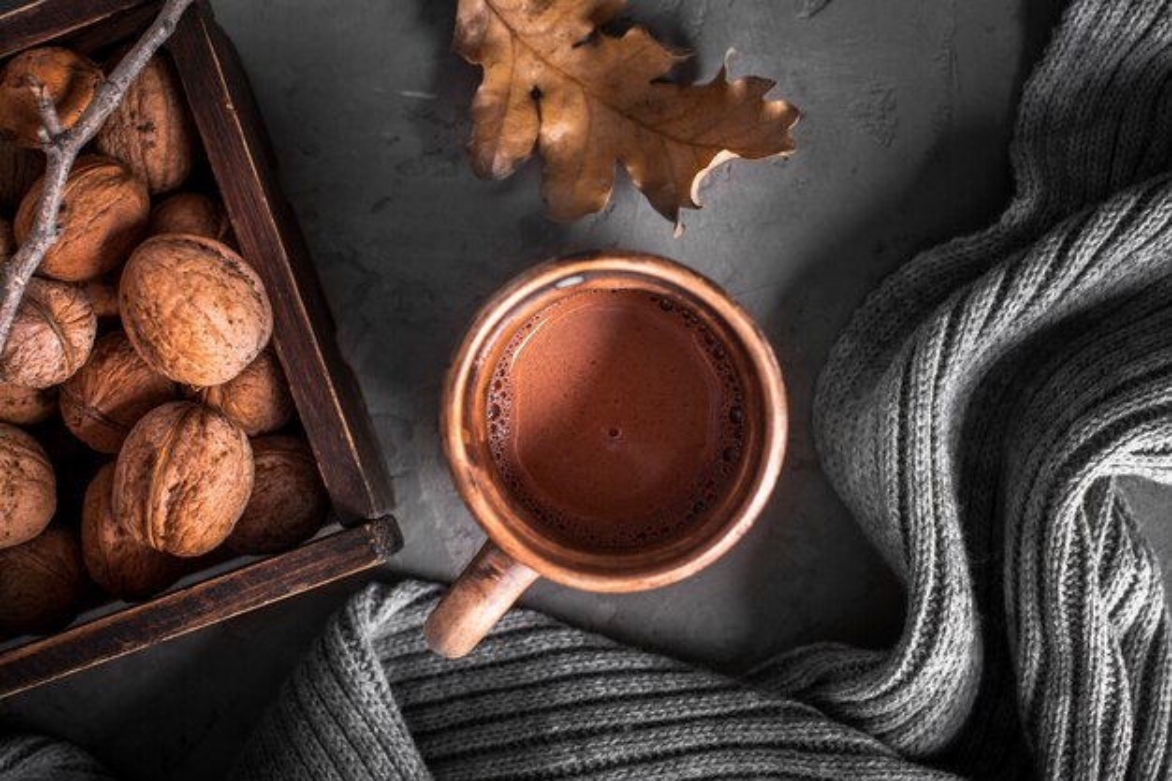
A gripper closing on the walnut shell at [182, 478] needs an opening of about 3.4 cm.
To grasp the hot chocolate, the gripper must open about 7.2 cm.
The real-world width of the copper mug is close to 8.8 cm.
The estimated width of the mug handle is 1.5 cm.
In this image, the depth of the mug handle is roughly 45.6 cm.
